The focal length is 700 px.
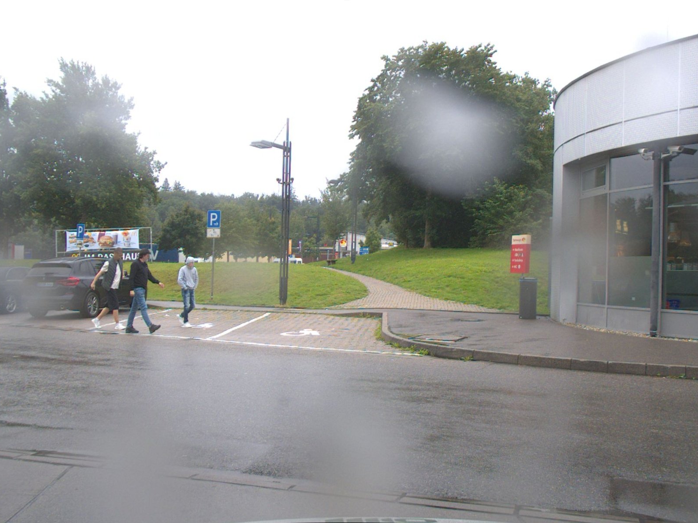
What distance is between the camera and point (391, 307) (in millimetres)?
20624

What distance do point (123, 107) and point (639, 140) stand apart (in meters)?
46.4

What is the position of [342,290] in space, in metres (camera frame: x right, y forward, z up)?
(-0.24, 25.18, -1.00)

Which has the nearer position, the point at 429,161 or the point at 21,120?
the point at 429,161

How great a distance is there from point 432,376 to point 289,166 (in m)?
14.7

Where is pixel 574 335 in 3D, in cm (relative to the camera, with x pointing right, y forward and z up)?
(437, 1366, -136)

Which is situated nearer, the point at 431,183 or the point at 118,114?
the point at 431,183

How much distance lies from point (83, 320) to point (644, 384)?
1496cm

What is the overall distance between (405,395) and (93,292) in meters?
14.1

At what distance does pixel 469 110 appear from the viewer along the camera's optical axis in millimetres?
41207

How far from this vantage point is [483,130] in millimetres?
40704

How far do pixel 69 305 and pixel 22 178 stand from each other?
34.8 meters

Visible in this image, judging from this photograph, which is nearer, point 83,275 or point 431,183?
point 83,275

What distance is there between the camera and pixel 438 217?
46485 millimetres

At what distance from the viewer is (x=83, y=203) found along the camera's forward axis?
171ft

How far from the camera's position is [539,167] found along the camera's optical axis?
4185 cm

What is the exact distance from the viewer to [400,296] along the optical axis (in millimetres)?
24446

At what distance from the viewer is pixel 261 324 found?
17.7 m

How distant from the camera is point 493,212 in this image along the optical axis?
134 ft

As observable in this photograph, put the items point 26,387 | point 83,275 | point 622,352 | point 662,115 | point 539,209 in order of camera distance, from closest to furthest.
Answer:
point 26,387 → point 622,352 → point 662,115 → point 83,275 → point 539,209

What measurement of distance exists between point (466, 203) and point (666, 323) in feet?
96.2

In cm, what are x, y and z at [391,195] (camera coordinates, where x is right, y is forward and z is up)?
(299, 4992, 446)

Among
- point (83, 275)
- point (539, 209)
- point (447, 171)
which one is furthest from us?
point (447, 171)
